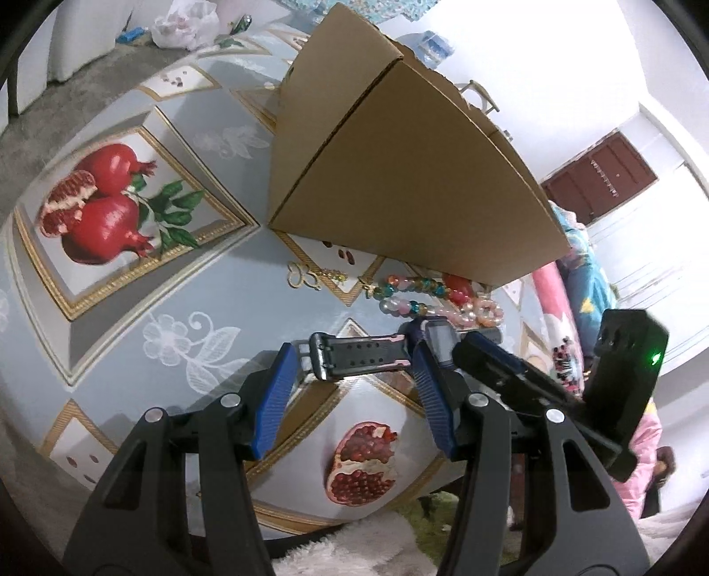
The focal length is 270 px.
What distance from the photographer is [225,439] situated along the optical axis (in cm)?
5.7

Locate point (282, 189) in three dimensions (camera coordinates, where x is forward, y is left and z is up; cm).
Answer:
(13.6, 4.0, 5.0)

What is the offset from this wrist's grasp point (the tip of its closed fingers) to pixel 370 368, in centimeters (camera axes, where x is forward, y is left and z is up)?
(1.3, -0.8, -1.2)

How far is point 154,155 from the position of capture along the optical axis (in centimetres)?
11.6

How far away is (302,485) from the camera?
10.7 cm

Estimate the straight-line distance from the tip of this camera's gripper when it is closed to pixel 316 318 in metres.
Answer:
0.03

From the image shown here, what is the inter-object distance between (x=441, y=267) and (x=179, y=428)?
223 mm

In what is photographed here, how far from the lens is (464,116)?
91 millimetres

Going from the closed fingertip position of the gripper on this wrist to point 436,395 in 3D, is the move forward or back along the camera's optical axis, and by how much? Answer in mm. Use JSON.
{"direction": "back", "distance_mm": 50}

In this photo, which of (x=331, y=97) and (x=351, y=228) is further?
(x=351, y=228)

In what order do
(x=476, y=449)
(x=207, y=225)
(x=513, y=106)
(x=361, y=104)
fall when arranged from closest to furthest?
(x=476, y=449), (x=361, y=104), (x=207, y=225), (x=513, y=106)

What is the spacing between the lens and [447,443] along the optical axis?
6.3 centimetres

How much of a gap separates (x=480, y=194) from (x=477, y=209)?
1.6 centimetres

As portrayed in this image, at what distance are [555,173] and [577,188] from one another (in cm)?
36.0

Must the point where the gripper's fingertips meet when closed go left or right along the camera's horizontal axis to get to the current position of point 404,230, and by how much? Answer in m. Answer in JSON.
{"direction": "right", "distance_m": 0.031}

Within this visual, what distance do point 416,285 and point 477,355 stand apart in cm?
7.2

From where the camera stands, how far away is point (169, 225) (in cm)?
11.2

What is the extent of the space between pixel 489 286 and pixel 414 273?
14.7 cm

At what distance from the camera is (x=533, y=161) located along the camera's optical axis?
2.29 m

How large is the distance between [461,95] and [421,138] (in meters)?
0.28

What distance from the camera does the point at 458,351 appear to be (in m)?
0.17

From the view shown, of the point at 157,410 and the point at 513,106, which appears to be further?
the point at 513,106

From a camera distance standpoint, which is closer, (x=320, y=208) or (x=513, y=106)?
(x=320, y=208)

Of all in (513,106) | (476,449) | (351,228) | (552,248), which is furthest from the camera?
(513,106)

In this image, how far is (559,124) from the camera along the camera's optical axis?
1.81 metres

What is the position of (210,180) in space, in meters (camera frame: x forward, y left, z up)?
(0.137, 0.087, 0.061)

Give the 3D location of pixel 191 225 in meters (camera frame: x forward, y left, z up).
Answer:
(0.120, 0.085, 0.029)
